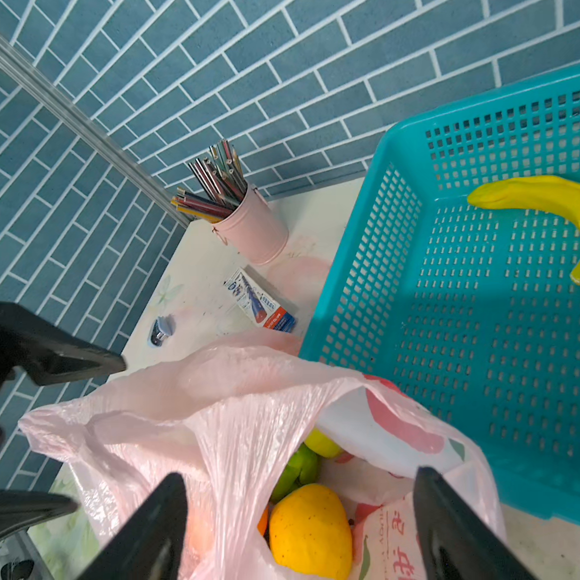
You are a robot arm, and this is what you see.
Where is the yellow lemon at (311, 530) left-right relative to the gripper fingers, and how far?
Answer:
1.6 cm to the right
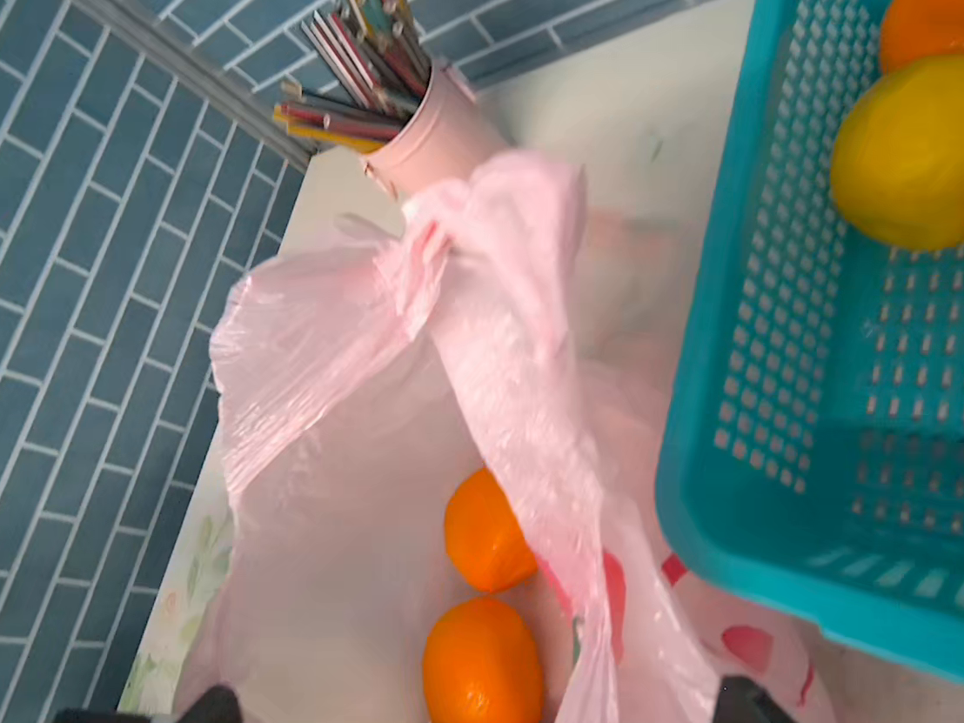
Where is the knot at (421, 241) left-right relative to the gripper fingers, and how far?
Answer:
1.6 cm to the left
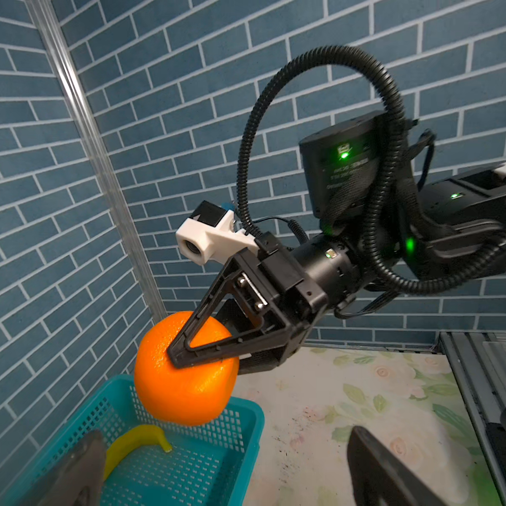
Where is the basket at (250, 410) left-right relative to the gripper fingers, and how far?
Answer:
4.6 cm to the right
